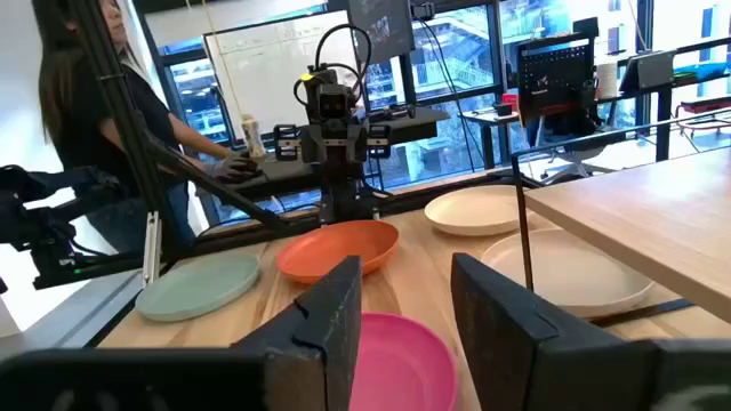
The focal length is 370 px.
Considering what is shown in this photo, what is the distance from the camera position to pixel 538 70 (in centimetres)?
215.7

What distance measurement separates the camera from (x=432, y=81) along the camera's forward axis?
134.09 inches

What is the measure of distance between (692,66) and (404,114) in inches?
100.25

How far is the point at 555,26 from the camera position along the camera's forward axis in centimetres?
308.4

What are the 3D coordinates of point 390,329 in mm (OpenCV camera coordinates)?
(19, 129, 386)

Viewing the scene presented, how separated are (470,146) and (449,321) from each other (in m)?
3.237

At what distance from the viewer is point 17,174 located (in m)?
0.685

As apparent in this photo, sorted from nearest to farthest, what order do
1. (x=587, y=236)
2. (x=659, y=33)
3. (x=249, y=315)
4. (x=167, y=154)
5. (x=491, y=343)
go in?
(x=491, y=343)
(x=587, y=236)
(x=249, y=315)
(x=167, y=154)
(x=659, y=33)

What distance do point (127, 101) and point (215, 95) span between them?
2800mm

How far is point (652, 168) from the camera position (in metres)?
0.310

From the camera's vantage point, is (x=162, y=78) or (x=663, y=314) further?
(x=162, y=78)

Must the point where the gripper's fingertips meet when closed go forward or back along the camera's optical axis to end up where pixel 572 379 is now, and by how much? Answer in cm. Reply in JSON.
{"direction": "back", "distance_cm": 5.8}

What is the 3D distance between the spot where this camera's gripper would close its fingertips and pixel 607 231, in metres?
0.175

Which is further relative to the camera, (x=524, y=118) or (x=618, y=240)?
(x=524, y=118)

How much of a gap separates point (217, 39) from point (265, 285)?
2.868 meters

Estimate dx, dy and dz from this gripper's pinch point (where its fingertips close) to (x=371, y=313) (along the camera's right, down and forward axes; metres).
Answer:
(-0.010, 0.097, 0.291)

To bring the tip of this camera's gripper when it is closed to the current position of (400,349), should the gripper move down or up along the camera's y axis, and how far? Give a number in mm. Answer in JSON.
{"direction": "down", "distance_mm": 124}

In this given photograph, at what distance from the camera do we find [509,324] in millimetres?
69

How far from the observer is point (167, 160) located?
2.313 ft

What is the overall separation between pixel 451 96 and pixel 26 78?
10.054 feet

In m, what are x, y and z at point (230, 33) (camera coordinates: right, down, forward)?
(-1.094, -1.337, 2.833)

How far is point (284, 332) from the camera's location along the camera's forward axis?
2.42 inches

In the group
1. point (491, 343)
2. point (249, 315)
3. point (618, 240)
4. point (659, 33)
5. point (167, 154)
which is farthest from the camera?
point (659, 33)

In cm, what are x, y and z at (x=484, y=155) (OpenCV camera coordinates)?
(86.9, -38.8, 282.9)

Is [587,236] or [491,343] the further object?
[587,236]

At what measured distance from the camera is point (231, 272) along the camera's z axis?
0.638 m

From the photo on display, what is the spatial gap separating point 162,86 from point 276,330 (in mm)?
3685
